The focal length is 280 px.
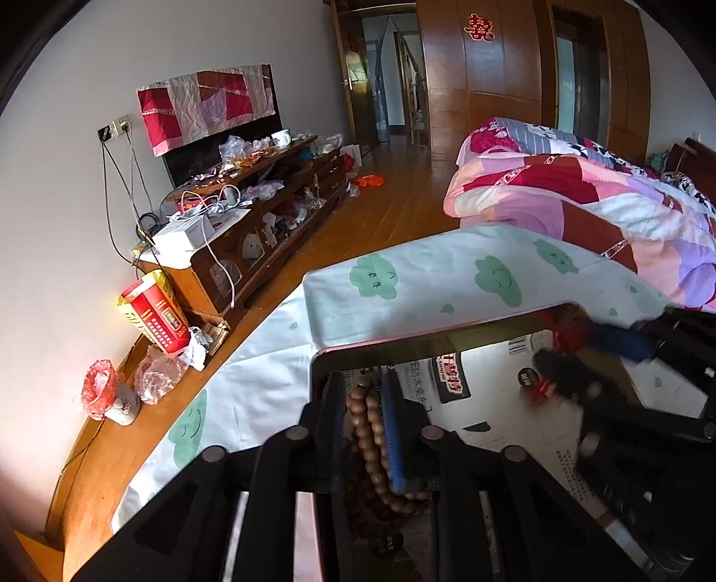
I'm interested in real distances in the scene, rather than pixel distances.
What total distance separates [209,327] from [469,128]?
287.4cm

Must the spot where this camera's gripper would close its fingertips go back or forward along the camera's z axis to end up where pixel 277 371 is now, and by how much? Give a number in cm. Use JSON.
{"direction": "forward", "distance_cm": 6.6}

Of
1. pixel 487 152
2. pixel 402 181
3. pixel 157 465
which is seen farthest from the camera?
pixel 402 181

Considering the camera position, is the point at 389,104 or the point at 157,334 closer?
the point at 157,334

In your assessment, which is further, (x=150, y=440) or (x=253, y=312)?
(x=253, y=312)

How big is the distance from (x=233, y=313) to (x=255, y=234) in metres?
0.371

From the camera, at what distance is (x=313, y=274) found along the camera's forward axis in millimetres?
270

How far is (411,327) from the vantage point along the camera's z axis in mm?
217

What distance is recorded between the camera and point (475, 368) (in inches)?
7.19

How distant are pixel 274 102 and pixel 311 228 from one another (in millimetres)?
903

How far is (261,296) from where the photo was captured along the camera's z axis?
1219mm

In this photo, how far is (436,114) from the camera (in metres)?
2.276

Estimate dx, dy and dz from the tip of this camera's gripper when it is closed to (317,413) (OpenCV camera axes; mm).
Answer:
(-15, 2, -41)

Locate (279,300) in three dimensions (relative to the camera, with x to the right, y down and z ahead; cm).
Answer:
(-36.5, -3.7, 119.5)

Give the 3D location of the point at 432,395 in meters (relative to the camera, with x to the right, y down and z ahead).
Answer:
(0.049, 0.059, 0.175)

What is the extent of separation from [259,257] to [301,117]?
1416 millimetres

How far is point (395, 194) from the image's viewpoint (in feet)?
6.447

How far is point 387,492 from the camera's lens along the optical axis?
11.6cm

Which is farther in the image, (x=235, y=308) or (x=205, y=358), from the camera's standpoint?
(x=235, y=308)

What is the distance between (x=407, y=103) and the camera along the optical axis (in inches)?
131.85

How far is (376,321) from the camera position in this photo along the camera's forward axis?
0.222 m

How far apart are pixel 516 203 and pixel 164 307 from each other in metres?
1.225

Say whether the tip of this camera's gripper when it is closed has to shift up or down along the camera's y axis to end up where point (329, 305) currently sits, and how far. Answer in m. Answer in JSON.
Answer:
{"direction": "up", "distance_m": 0.037}

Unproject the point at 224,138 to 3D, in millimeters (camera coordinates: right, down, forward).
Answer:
(-706, -882, 1097)

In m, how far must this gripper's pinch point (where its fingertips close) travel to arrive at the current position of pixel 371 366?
0.053

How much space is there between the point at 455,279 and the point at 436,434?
198 millimetres

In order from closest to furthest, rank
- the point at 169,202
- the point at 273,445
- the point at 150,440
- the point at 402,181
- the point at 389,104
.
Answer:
1. the point at 273,445
2. the point at 150,440
3. the point at 169,202
4. the point at 402,181
5. the point at 389,104
